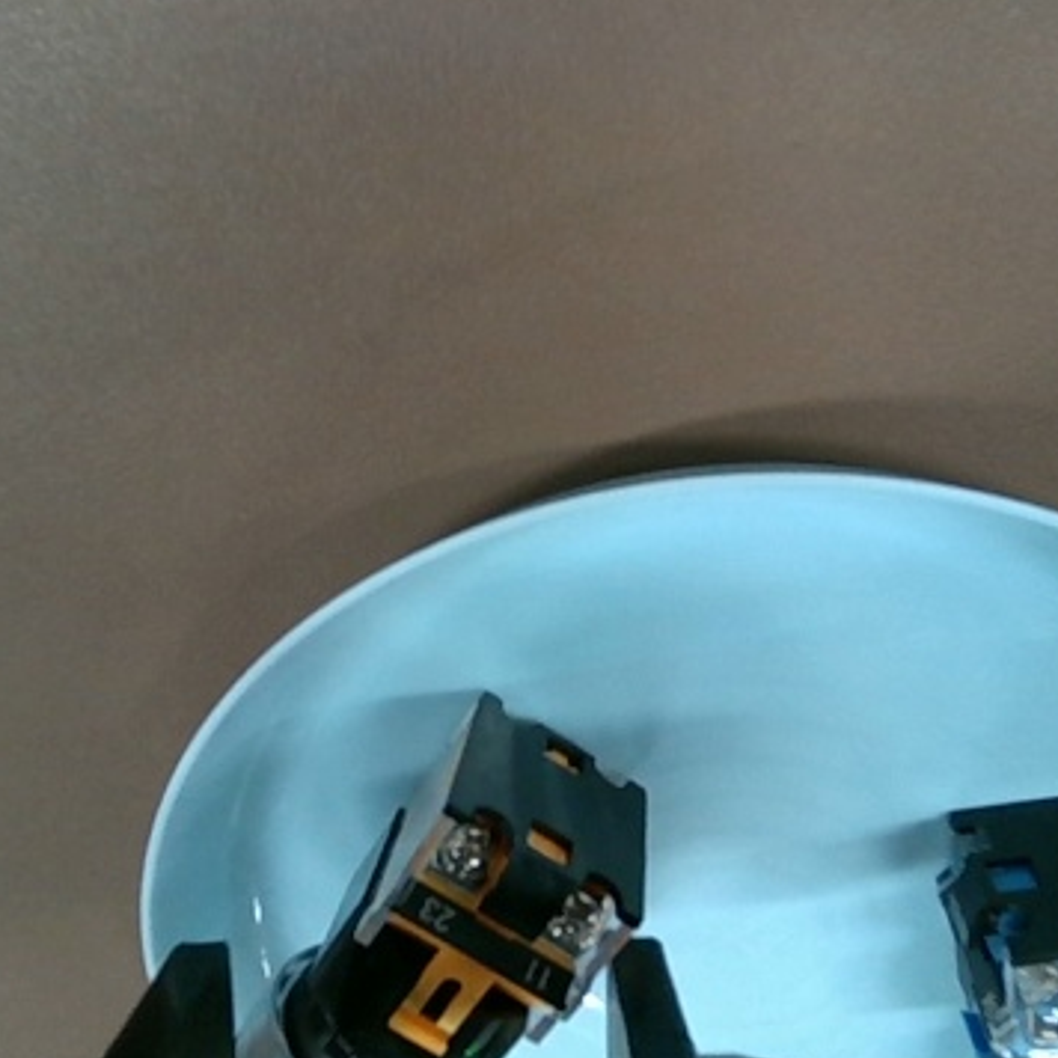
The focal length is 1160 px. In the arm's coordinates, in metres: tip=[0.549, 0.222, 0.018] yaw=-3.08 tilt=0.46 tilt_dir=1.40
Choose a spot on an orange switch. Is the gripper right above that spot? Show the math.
Orange switch: at (453, 964)
Going straight down, the gripper lands at: (421, 997)
Error right in the picture ≈ 0.006 m
Error up in the picture ≈ 0.019 m
Picture right, in the arm's axes = (cos(yaw), sin(yaw)) = (cos(-3.08), sin(-3.08)) = (-0.998, -0.062)
Picture up, in the arm's axes = (-sin(yaw), cos(yaw)) = (0.062, -0.998)
Move = error right · picture right + error up · picture up = 0.006 · (-0.998, -0.062) + 0.019 · (0.062, -0.998) = (-0.005, -0.019) m
New position = tip + move = (0.549, 0.222) + (-0.005, -0.019) = (0.544, 0.203) m
Length of the move = √((-0.005)² + (-0.019)²) = 0.01965 m
Lined up (within 0.02 m)? 0.01965 < 0.02, so yes
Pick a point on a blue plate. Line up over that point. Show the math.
Blue plate: at (783, 640)
Going straight down, the gripper lands at: (421, 997)
Error right in the picture ≈ 0.049 m
Error up in the picture ≈ 0.045 m
Picture right, in the arm's axes = (cos(yaw), sin(yaw)) = (cos(-3.08), sin(-3.08)) = (-0.998, -0.062)
Picture up, in the arm's axes = (-sin(yaw), cos(yaw)) = (0.062, -0.998)
Move = error right · picture right + error up · picture up = 0.049 · (-0.998, -0.062) + 0.045 · (0.062, -0.998) = (-0.046, -0.048) m
New position = tip + move = (0.549, 0.222) + (-0.046, -0.048) = (0.503, 0.174) m
Length of the move = √((-0.046)² + (-0.048)²) = 0.066 m
Lined up to begin with (within 0.02 m)? 0.066 ≥ 0.02, so no
